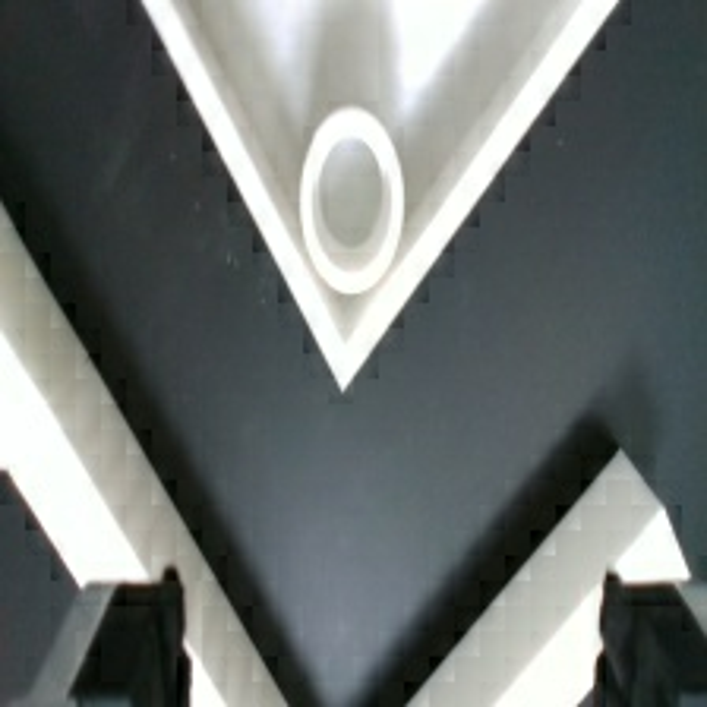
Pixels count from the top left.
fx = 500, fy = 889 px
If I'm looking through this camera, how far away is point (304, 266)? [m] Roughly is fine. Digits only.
0.15
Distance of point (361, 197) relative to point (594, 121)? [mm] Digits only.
87
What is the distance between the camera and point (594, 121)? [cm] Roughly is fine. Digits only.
18
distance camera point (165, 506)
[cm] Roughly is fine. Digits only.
19
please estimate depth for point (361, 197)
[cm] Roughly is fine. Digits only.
18
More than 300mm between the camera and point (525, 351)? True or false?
false
